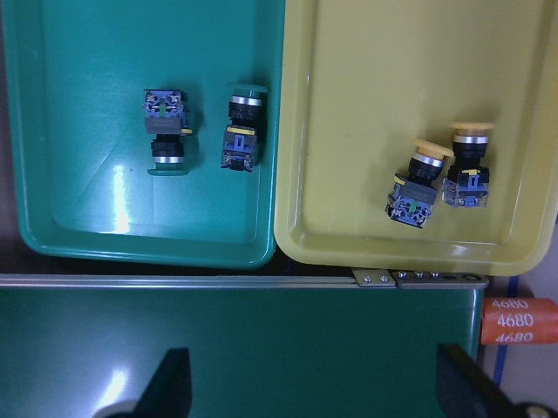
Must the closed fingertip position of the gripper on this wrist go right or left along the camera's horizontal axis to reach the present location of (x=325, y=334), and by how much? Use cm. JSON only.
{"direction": "right", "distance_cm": 3.0}

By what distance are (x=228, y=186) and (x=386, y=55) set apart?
0.209m

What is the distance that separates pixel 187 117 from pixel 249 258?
15.6cm

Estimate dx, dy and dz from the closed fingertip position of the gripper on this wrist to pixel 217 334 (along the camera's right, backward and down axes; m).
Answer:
(-0.071, -0.216, 0.059)

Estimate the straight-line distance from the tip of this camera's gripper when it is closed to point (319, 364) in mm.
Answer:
242

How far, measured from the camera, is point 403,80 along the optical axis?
41.0 cm

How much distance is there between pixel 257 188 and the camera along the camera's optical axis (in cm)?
43.6

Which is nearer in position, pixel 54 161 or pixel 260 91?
pixel 260 91

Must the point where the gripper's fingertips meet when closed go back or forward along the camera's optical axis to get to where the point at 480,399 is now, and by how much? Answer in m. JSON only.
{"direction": "back", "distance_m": 0.048}

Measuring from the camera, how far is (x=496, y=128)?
419 mm

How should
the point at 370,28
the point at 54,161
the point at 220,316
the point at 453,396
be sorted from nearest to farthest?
the point at 453,396
the point at 220,316
the point at 370,28
the point at 54,161

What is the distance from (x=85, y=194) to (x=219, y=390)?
0.814 feet

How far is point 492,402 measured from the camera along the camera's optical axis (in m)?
0.109

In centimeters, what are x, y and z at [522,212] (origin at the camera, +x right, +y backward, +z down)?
(25.4, -42.5, 0.4)

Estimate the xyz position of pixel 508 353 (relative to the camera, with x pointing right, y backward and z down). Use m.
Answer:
(0.269, -0.477, 0.170)

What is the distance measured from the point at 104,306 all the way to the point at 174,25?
0.280 m

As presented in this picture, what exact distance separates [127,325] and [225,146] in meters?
0.189

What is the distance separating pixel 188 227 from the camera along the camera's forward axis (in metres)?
0.439

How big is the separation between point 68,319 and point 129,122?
7.96 inches

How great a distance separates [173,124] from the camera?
39.1cm

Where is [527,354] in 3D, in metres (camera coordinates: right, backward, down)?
(0.291, -0.477, 0.173)

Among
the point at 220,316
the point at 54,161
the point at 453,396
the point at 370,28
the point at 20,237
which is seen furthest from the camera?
the point at 20,237

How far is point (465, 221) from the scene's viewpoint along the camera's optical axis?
1.422 feet

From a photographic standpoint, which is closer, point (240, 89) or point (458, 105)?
point (240, 89)

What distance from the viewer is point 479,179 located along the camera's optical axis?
385mm

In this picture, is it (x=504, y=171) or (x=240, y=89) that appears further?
(x=504, y=171)

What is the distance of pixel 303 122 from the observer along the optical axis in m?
0.396
